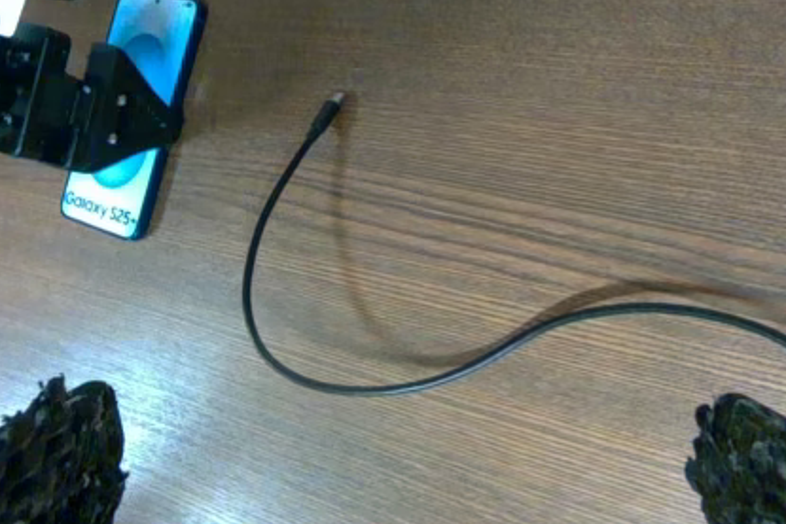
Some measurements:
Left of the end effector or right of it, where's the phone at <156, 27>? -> My answer: left.
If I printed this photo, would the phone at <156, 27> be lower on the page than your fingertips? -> No.
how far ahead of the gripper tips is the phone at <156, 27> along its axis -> Approx. 33.7 centimeters.
